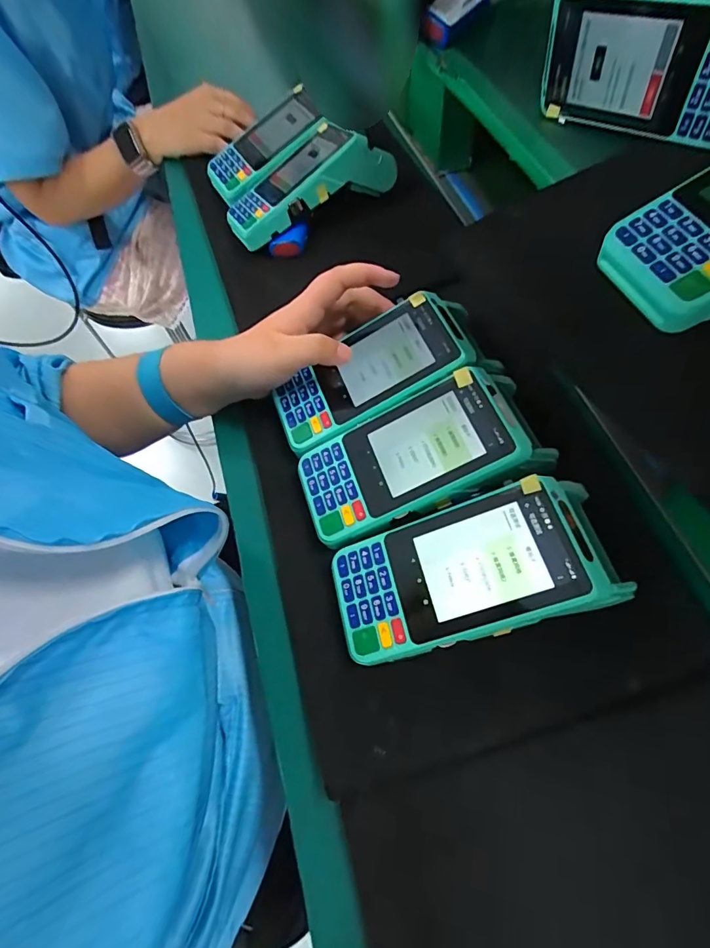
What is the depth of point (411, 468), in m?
0.284
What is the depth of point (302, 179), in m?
0.410
